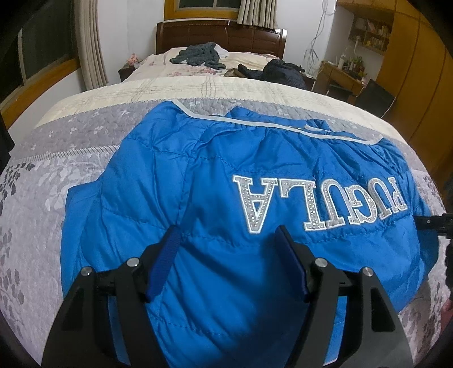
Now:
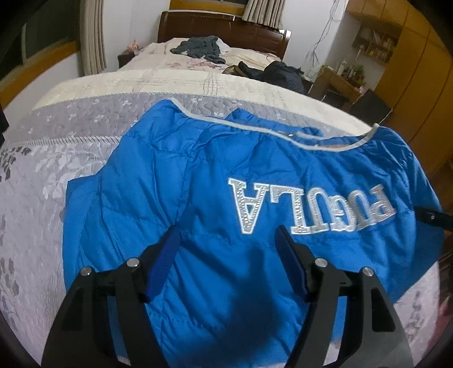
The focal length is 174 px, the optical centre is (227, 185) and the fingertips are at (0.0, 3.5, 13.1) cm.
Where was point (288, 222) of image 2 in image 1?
[300, 217]
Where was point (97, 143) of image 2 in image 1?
[96, 153]
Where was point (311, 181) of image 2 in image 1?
[323, 172]
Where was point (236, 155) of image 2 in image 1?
[241, 152]
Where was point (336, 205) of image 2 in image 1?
[354, 196]
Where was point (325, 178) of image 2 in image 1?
[339, 168]
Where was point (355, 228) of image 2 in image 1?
[376, 219]
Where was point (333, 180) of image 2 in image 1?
[349, 169]
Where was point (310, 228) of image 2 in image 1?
[325, 222]
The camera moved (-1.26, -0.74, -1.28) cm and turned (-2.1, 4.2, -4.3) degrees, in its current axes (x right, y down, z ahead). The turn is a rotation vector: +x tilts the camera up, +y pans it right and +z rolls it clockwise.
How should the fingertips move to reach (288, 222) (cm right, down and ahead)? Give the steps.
In image 1: (300, 217)
Lens distortion: small
Corrected for the turn = (300, 217) rotated by (2.1, -4.2, 4.3) degrees = (283, 214)
Shift in y = 214 − 222 = -8 px, too small to triangulate
Estimated depth ≈ 14.2 cm
Right of the camera ≈ 5.2 cm
Down from the camera ≈ 3.2 cm
Offset = (right, down, depth) − fingertips = (5.2, 3.2, 14.2) − (0.0, 3.5, 13.1) = (5.2, -0.3, 1.1) cm
Between the fingers? no
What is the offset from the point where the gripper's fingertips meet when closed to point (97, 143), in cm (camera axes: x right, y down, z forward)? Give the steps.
In image 1: (96, 153)
Lens distortion: too large to triangulate
Estimated depth ≈ 19.7 cm
Right of the camera ≈ -19.1 cm
Down from the camera ≈ -6.1 cm
Offset = (right, down, depth) − fingertips = (-19.1, -6.1, 19.7) − (0.0, 3.5, 13.1) = (-19.1, -9.6, 6.6) cm
Between the fingers? no
